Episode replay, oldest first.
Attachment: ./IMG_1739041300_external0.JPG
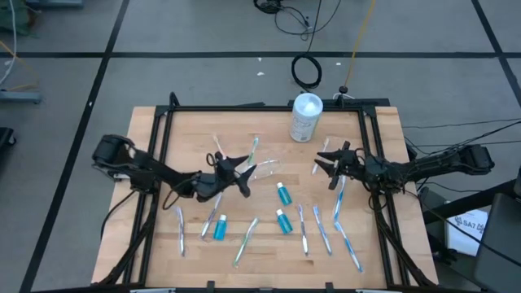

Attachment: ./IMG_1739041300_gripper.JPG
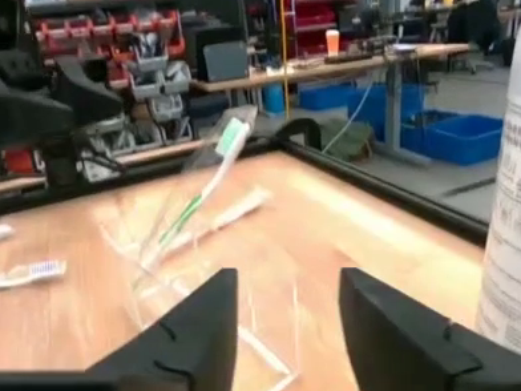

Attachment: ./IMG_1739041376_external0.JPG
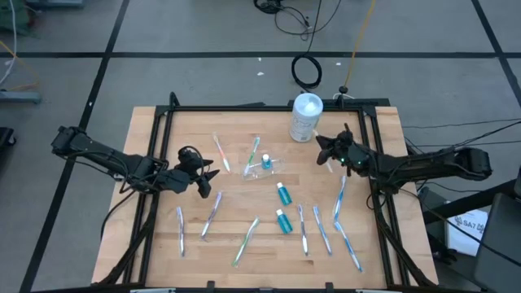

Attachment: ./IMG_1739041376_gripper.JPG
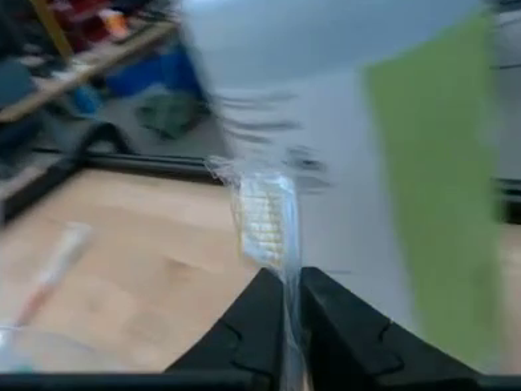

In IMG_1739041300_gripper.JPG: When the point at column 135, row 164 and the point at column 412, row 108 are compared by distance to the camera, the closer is the point at column 135, row 164.
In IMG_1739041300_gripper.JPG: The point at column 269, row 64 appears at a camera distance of two hundred sixty-three centimetres.
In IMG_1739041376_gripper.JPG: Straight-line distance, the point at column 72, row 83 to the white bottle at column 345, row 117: two hundred twenty-six centimetres.
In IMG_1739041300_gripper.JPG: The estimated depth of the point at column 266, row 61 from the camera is two hundred seventy-two centimetres.
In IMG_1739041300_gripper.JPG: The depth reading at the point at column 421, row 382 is seven centimetres.
